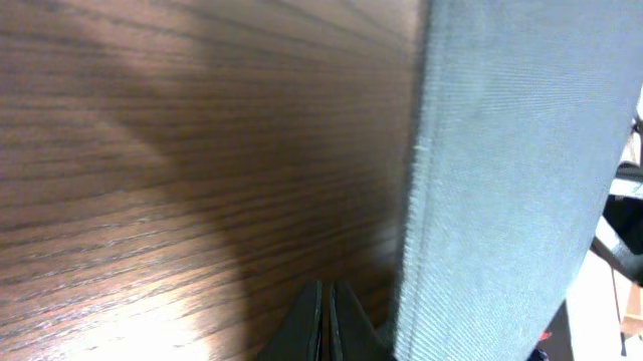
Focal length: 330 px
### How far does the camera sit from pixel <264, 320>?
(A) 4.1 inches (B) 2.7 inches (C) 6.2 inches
(C) 6.2 inches

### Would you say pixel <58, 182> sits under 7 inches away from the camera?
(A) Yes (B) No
(A) Yes

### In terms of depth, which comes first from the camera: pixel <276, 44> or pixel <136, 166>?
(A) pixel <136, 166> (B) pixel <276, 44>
(A) pixel <136, 166>

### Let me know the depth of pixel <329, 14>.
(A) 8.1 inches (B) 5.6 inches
(A) 8.1 inches

